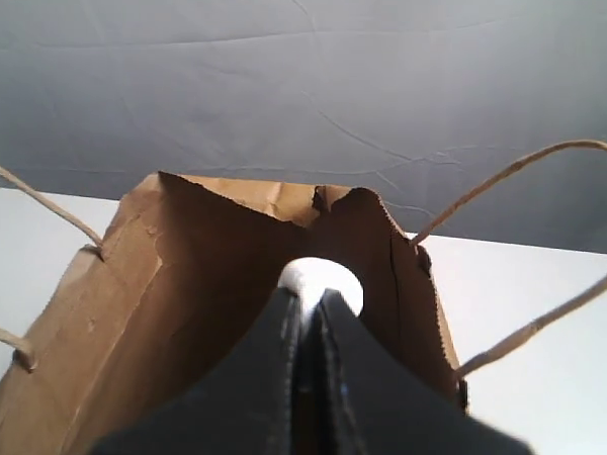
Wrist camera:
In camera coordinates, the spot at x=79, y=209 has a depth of 678 mm.
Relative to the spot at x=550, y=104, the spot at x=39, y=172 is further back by 285 mm.
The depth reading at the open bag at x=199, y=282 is 371 mm.
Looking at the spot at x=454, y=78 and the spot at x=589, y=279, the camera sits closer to the spot at x=589, y=279.
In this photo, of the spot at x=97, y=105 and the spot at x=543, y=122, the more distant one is the spot at x=97, y=105.
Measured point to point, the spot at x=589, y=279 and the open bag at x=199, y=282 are 455 mm apart.
